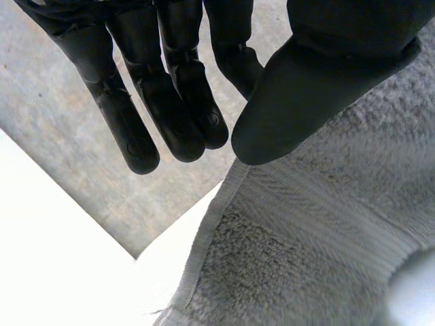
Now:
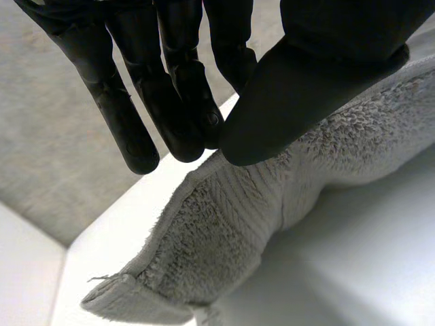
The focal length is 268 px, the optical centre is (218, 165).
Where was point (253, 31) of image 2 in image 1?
hidden
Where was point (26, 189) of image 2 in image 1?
[105, 199]
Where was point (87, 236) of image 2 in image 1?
[154, 248]
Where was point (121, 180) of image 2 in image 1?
[188, 195]
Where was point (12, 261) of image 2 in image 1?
[90, 265]
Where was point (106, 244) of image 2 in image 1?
[172, 257]
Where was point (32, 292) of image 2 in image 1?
[104, 296]
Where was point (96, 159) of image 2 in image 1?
[166, 174]
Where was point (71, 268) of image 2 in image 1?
[138, 278]
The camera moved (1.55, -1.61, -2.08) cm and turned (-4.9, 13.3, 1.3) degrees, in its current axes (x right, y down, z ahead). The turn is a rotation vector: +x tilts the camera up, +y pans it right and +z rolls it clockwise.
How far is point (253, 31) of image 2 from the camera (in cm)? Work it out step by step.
Match in image 1: hidden, so can't triangulate
Estimated depth ≈ 79.5 cm
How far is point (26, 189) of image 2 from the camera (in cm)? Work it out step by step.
Match in image 1: (105, 199)
Lens distortion: small
With the camera's turn undone = (105, 199) rotated by (4.9, -13.3, -1.3) degrees = (24, 183)
Shift in y = 183 - 189 = -6 px, too small to triangulate
Estimated depth ≈ 64.7 cm
